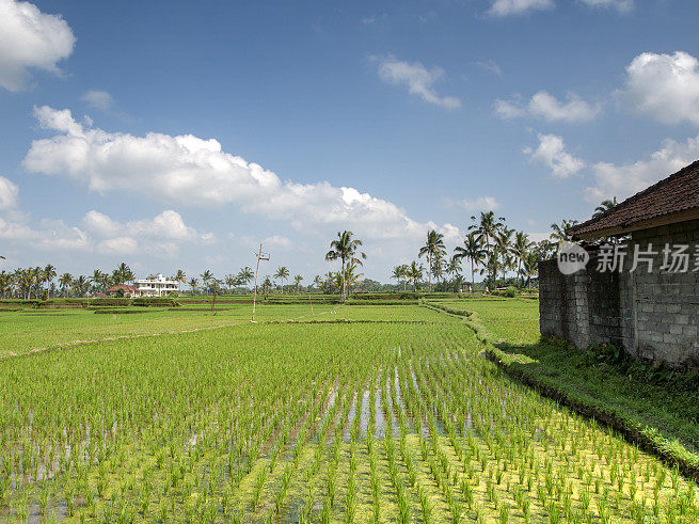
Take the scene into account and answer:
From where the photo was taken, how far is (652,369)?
749 centimetres

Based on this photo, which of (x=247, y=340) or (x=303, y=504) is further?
(x=247, y=340)

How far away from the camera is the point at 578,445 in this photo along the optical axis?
496 centimetres

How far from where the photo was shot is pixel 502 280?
74172 mm

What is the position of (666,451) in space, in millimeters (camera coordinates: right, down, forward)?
(3150, 1888, 4334)

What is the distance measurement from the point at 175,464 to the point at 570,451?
13.5ft

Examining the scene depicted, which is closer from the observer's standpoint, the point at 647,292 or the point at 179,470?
the point at 179,470

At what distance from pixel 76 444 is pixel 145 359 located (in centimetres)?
654

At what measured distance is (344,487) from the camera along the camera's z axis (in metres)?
4.06

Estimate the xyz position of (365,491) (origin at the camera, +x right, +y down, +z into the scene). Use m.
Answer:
(0.15, 2.02, 3.95)

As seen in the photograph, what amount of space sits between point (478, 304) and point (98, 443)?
118 ft

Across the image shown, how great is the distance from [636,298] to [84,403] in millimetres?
9590

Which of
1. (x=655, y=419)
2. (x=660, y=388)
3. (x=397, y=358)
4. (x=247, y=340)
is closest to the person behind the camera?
(x=655, y=419)

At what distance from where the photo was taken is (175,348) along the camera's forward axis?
13589 millimetres

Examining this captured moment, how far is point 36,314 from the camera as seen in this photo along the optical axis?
36897 mm

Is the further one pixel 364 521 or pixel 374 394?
pixel 374 394

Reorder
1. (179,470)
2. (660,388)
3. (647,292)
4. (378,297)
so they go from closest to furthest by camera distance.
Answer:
(179,470)
(660,388)
(647,292)
(378,297)

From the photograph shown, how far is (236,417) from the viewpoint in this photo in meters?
6.26

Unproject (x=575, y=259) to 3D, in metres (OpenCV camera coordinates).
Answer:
(5.43, -0.04, 10.50)

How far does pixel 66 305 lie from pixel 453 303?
40053 millimetres

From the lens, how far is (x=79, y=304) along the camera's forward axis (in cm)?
5019

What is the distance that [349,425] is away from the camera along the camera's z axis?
6119 mm

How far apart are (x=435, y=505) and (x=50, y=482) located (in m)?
3.45
